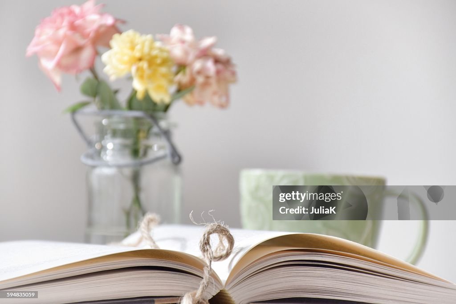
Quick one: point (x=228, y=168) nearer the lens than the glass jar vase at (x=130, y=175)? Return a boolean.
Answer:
false
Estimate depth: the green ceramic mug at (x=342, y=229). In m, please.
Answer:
0.412 m
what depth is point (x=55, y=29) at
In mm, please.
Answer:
431 mm
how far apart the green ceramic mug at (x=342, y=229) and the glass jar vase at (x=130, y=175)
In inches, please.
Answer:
6.0 in
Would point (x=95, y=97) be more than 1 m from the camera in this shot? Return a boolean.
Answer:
false
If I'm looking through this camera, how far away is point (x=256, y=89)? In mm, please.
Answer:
612 mm
